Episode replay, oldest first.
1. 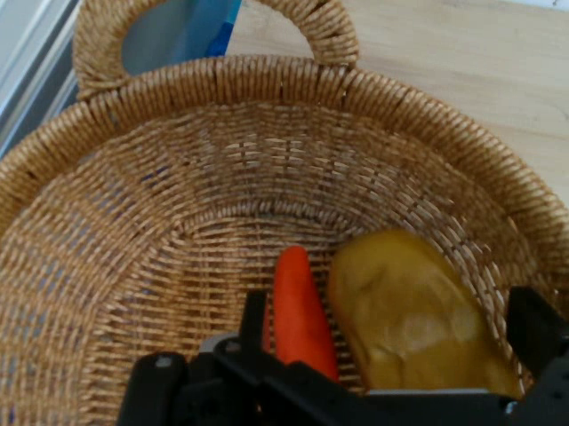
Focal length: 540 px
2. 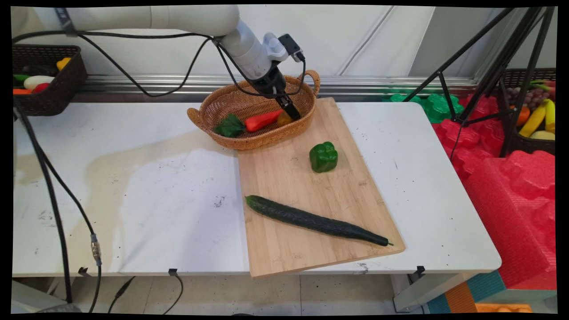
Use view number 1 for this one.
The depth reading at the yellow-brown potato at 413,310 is 20 centimeters.
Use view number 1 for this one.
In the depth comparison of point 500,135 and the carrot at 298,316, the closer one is the carrot at 298,316.
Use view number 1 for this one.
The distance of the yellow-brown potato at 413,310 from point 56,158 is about 15 centimeters.
